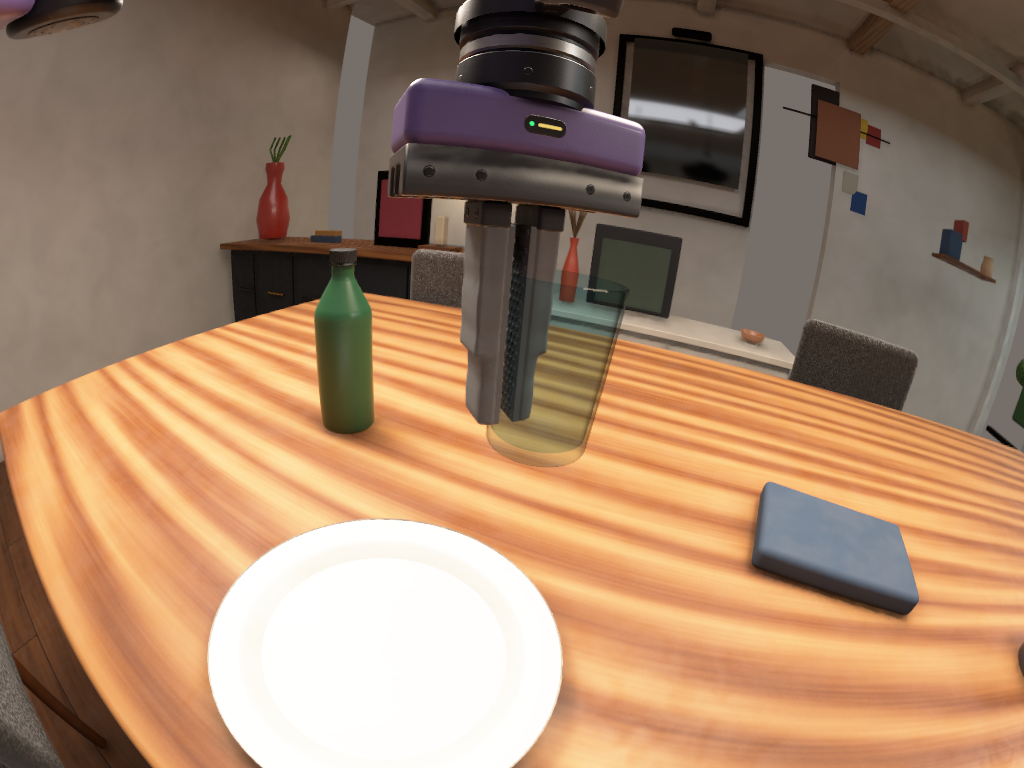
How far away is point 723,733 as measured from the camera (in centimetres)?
18.2

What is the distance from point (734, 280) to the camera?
2661mm

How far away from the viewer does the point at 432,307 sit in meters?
1.144

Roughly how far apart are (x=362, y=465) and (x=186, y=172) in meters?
2.794

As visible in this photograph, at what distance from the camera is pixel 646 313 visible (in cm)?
176.4

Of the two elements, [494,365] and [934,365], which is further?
[934,365]

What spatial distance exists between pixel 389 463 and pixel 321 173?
11.458 feet

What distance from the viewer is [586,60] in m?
0.138

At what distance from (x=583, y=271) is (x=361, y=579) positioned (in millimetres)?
3013

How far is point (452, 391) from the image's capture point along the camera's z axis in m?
0.641

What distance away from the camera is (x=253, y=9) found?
1712 mm

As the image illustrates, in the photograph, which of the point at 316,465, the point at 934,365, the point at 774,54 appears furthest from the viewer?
the point at 934,365

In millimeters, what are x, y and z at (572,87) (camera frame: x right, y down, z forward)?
(24, -118, 138)

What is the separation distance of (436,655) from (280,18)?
3760mm

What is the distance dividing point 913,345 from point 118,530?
401.1cm

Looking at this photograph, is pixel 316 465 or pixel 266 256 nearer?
pixel 316 465

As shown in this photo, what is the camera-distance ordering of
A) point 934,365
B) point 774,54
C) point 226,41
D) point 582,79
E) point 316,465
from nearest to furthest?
1. point 582,79
2. point 316,465
3. point 226,41
4. point 774,54
5. point 934,365

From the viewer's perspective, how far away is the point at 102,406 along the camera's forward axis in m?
0.441

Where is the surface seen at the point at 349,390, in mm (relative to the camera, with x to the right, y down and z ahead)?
(-189, 8, 466)

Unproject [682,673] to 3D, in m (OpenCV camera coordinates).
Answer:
(0.121, 0.205, 0.232)

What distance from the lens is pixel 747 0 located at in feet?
5.646

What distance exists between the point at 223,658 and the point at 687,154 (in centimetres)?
319.9
